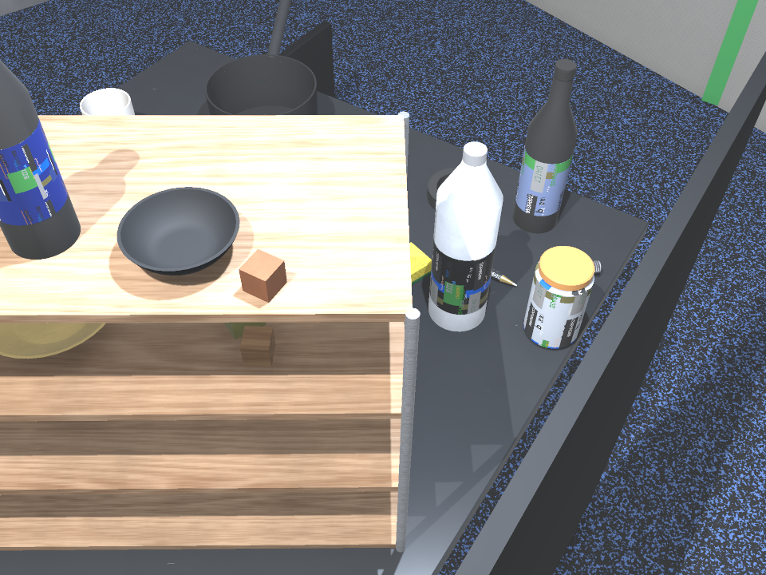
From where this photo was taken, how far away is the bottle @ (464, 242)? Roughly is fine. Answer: 1045 mm
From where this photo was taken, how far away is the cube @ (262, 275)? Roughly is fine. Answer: 619 mm
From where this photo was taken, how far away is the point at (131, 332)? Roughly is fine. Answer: 799 mm
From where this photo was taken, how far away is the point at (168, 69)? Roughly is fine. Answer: 1649 mm
